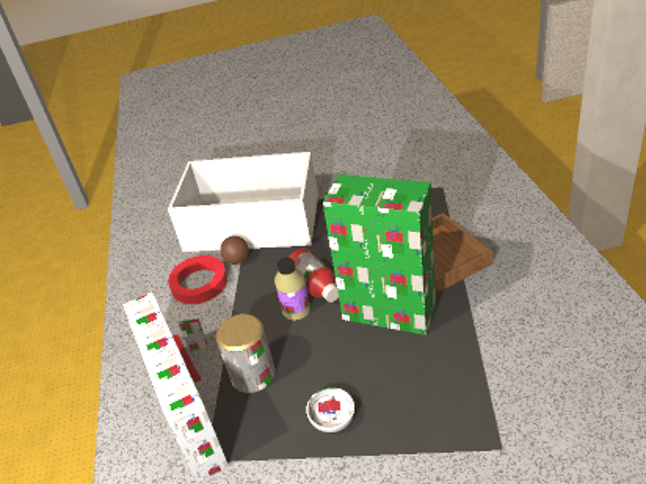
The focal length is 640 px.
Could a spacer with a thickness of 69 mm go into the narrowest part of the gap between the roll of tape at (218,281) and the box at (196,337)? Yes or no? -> Yes.
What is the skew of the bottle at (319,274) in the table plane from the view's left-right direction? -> About 57 degrees.
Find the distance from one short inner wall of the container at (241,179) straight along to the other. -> About 260 mm.
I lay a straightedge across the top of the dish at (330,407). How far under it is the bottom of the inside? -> About 18 mm.
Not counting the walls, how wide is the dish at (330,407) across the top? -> About 67 mm.
